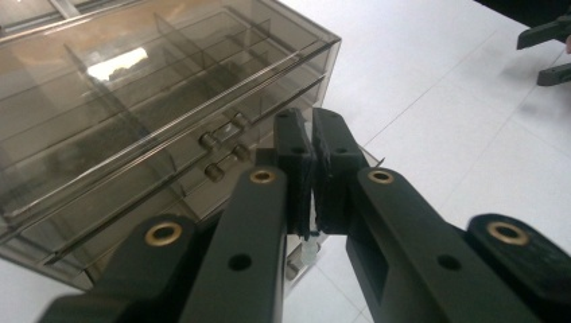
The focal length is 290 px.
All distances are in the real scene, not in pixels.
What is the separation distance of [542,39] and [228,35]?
39.9cm

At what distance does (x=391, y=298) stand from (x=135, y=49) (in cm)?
25.4

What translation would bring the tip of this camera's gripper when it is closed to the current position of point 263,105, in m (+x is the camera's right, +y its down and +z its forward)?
(-0.020, -0.035, 0.099)

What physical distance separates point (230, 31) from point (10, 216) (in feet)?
0.74

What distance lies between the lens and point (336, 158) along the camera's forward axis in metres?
0.09

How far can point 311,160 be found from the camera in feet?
0.29

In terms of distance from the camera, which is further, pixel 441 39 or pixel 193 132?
pixel 441 39

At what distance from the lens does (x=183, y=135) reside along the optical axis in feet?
0.54

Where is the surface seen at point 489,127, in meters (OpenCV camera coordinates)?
(0.238, -0.040, 0.339)

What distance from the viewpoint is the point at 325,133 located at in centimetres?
9.9

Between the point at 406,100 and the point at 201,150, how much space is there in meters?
0.26

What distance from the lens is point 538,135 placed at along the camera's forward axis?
0.34 metres

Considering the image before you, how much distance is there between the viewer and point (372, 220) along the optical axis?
0.07 metres

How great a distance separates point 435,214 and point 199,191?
0.18 meters

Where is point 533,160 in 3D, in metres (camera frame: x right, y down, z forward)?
(0.273, -0.001, 0.319)

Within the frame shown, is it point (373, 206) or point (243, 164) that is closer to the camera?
point (373, 206)

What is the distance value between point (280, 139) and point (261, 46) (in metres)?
0.21

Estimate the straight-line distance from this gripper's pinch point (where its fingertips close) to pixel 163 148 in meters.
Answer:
0.09

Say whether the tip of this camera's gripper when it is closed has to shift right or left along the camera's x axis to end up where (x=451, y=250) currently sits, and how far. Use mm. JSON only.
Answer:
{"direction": "right", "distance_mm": 27}

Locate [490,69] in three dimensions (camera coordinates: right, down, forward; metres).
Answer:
(0.288, -0.130, 0.407)

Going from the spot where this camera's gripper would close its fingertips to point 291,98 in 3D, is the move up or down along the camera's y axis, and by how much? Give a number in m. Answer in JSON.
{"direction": "up", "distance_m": 0.045}

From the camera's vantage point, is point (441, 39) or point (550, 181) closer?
point (550, 181)

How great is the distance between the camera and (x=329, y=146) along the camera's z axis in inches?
3.61

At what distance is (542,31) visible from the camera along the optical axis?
1.204 feet

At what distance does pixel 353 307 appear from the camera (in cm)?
21.4

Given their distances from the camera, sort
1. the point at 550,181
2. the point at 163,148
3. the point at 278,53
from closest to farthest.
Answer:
the point at 163,148
the point at 278,53
the point at 550,181

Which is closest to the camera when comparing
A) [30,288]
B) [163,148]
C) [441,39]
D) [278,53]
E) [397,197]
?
[397,197]
